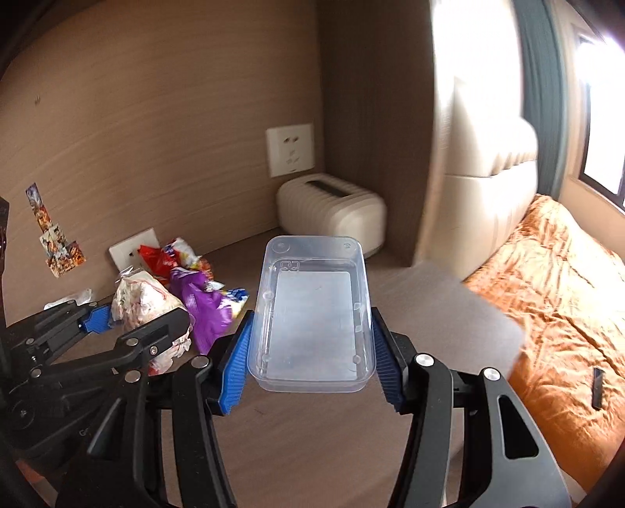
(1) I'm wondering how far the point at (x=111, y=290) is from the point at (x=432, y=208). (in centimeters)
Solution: around 53.1 cm
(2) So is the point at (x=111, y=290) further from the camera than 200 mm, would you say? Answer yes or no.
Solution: yes
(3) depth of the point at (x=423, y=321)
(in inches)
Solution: around 10.2 in
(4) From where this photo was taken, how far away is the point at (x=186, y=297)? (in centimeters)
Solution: around 23.4 cm
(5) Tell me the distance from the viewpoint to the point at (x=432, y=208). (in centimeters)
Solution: around 29.2 cm
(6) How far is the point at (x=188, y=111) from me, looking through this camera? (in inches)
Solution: around 10.4 in
